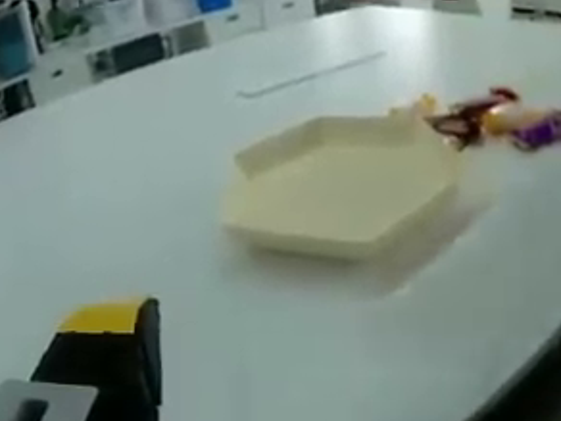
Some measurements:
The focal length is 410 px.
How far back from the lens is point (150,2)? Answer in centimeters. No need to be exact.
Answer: 225
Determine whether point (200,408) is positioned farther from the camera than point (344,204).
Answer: no
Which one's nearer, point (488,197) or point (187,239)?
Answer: point (488,197)
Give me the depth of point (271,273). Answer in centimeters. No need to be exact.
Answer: 29
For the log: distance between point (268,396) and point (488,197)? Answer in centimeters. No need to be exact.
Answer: 23
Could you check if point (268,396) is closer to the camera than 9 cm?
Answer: no
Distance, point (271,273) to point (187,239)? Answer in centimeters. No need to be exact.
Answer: 10
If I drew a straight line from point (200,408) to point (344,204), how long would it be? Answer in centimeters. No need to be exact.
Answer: 20
